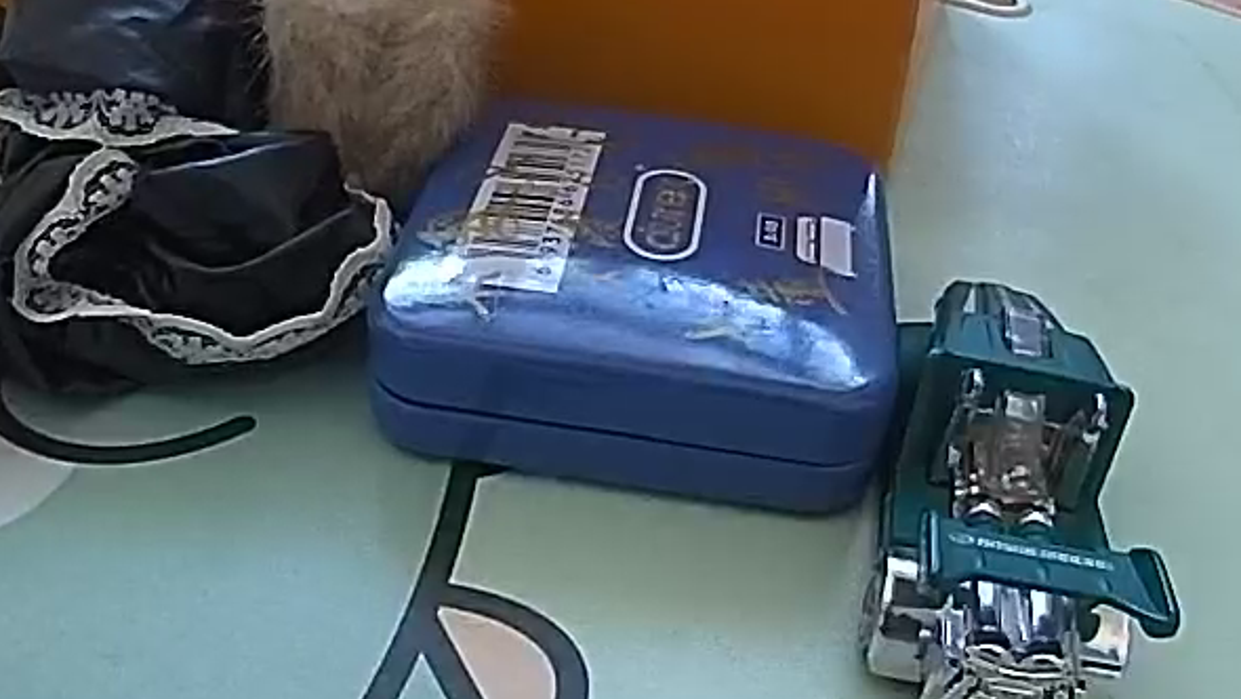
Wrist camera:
Question: width of the blue tin at x=617, y=300? Reply in plain English.
Answer: Roughly 0.063 m.

Question: what is distance of the blue tin at x=617, y=300 to the camera
Reply in plain English.
Answer: Close to 0.156 m.

